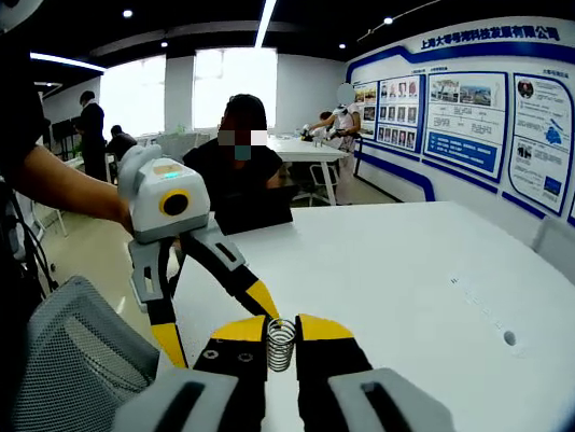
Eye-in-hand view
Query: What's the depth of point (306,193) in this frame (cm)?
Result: 264.9 cm from the camera.
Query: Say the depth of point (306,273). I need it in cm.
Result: 46.3 cm from the camera.
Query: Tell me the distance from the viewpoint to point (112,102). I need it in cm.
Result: About 337.2 cm.
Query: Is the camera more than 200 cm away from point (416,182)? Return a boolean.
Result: True
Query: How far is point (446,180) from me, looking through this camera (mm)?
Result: It's about 2115 mm away.
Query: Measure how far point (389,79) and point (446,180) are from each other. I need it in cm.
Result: I get 186.3 cm.
